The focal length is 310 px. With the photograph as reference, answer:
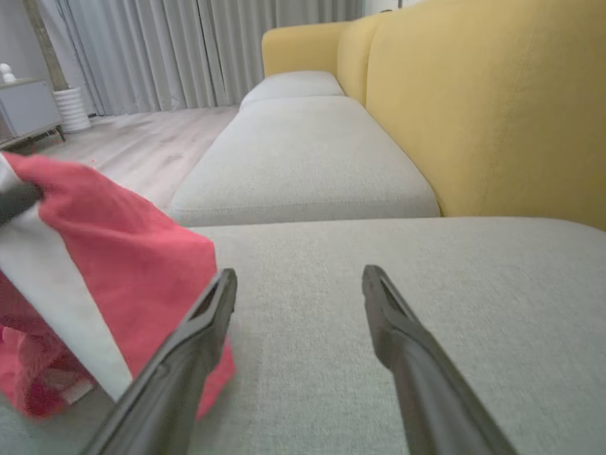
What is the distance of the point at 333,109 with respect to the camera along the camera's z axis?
47.74 inches

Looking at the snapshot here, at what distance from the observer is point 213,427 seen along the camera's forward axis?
202 millimetres

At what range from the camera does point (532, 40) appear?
17.77 inches

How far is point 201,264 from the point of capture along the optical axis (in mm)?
231

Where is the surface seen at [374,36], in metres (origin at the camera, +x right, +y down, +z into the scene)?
(0.308, -0.818, 1.408)

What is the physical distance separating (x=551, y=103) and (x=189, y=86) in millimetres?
3747

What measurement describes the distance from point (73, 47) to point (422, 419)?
452.5cm

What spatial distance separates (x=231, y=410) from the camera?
0.690 feet

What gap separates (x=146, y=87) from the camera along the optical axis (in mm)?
3543

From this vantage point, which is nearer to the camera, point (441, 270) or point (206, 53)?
point (441, 270)

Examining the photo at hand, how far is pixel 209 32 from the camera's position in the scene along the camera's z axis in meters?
3.31

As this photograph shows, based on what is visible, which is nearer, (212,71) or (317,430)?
(317,430)

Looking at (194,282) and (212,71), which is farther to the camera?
(212,71)

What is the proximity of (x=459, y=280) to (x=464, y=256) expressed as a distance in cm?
4.6

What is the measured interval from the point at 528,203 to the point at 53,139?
3578 millimetres

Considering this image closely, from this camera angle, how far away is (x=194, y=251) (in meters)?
0.23

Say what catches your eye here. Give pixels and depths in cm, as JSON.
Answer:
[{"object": "garment", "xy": [130, 253], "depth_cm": 18.4}]

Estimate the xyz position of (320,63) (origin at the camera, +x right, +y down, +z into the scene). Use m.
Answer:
(0.146, -1.332, 2.655)
